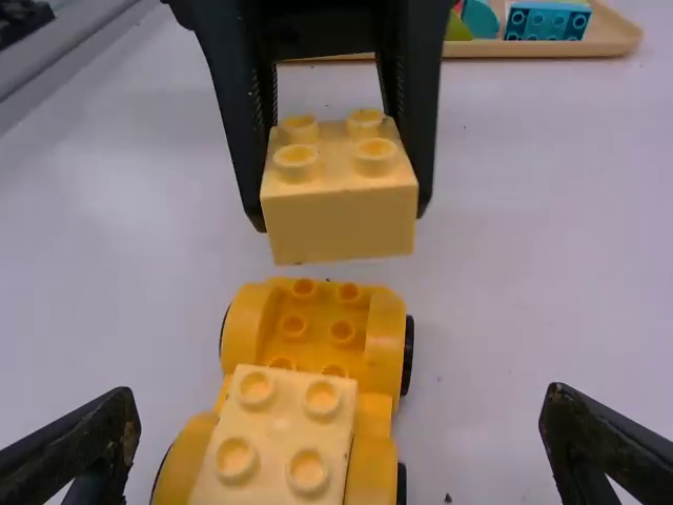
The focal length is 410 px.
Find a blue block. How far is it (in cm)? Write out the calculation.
Pixel: (533, 20)
Opposite edges: (508, 21), (588, 21)
Size in pixels = 588 − 508 = 80 px
True size ≈ 6.1 cm
Depth = focal length × true size ÷ size in pixels = 410 × 6.1 ÷ 80 = 31.3 cm
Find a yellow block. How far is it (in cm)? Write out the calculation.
Pixel: (305, 325)
Opposite edges: (228, 314), (403, 350)
Size in pixels = √((403 − 228)² + (350 − 314)²) = 179 px
True size ≈ 5.3 cm
Depth = focal length × true size ÷ size in pixels = 410 × 5.3 ÷ 179 = 12.1 cm
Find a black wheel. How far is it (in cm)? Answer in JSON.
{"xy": [407, 362], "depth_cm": 12.8}
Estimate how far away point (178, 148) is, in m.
0.261
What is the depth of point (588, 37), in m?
0.370
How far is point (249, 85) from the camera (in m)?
0.087
